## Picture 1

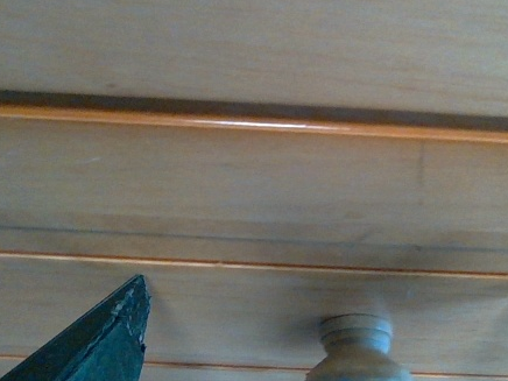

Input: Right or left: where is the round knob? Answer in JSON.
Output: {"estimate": "right"}
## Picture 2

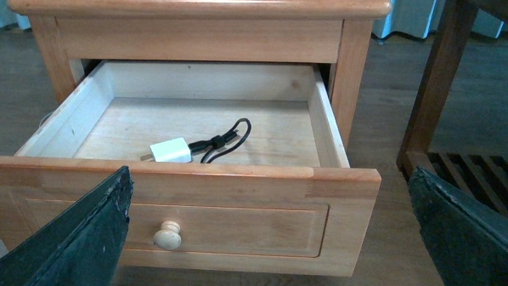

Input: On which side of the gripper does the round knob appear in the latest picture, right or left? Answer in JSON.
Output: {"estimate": "left"}
